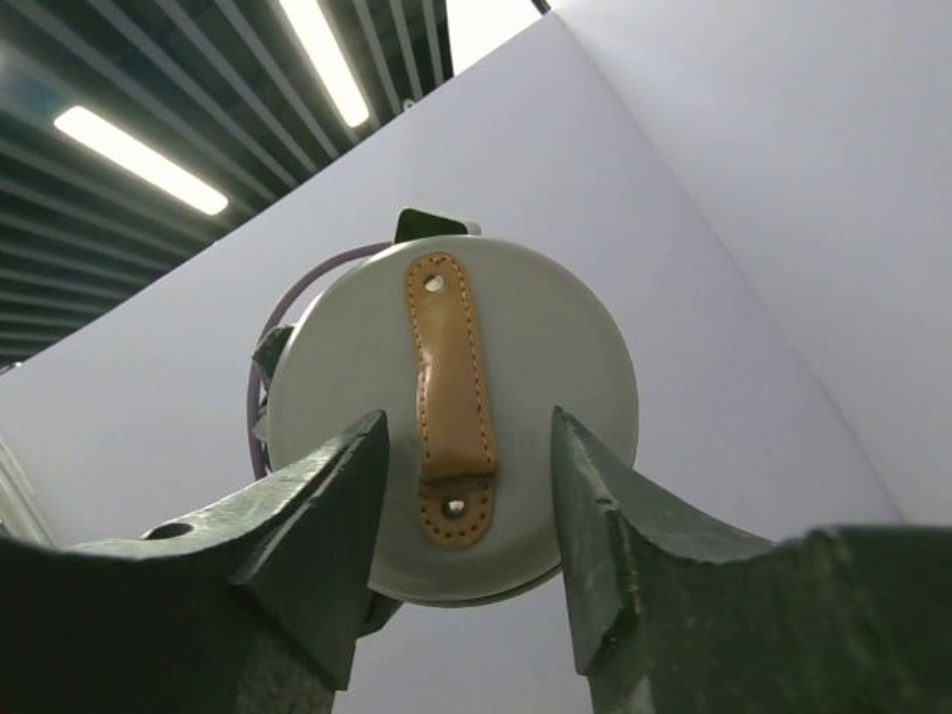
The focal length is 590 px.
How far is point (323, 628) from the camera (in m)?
0.094
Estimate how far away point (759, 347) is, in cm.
81.7
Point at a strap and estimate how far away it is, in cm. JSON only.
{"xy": [457, 442], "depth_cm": 14.3}
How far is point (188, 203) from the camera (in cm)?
313.7
